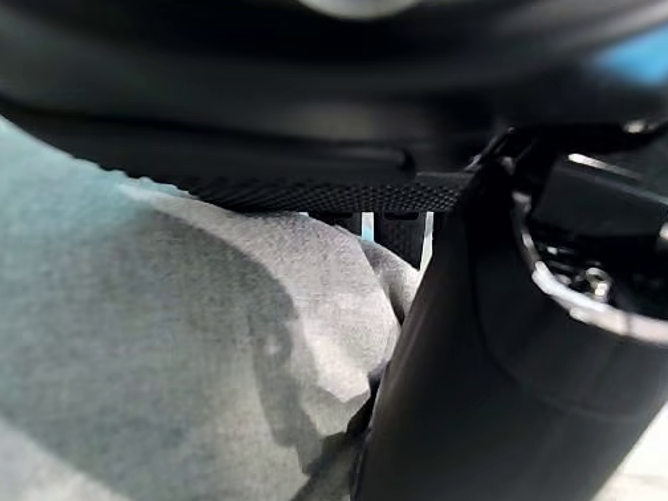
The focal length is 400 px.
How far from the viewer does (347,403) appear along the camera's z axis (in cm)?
9.0

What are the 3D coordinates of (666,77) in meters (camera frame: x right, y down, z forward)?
(0.042, -0.022, 0.046)

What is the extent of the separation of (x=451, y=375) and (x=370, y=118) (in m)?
0.046

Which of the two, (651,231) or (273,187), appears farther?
(273,187)

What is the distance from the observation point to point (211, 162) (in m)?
0.072

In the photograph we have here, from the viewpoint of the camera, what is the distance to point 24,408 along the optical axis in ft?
0.273

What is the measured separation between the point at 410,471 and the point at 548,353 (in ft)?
0.135

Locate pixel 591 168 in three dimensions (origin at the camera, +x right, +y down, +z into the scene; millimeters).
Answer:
(38, -12, 55)

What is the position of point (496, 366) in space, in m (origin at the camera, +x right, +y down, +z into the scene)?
(0.026, 0.019, 0.062)

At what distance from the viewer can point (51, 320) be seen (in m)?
0.091

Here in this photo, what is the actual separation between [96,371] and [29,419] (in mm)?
13

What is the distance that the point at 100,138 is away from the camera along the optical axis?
6.9cm

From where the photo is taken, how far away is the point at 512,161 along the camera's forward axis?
6.3cm

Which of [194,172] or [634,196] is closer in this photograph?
[634,196]

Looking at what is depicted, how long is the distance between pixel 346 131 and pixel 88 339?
7.0 centimetres

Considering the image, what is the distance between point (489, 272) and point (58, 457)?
8.7 cm

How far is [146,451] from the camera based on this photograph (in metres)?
0.085

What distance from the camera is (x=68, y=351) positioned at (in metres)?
0.089

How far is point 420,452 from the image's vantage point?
0.255 feet
